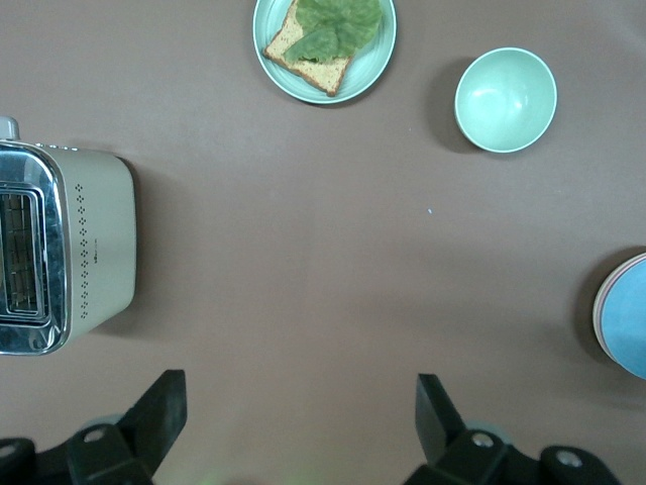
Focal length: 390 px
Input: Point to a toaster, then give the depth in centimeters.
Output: [66, 248], 45 cm
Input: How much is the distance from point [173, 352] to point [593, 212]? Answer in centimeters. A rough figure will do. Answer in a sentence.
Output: They're about 70 cm apart.
